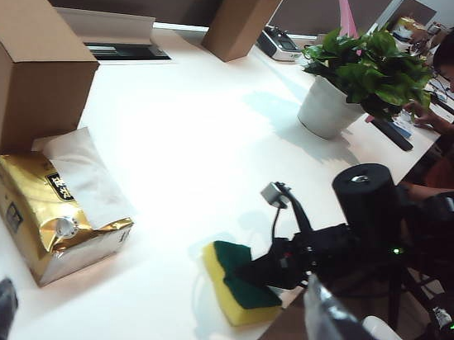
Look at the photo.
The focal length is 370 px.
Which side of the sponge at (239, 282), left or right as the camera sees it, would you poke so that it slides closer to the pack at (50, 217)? right
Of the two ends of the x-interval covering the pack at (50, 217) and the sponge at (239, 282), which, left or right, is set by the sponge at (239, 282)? right
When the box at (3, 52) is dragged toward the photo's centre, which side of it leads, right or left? right
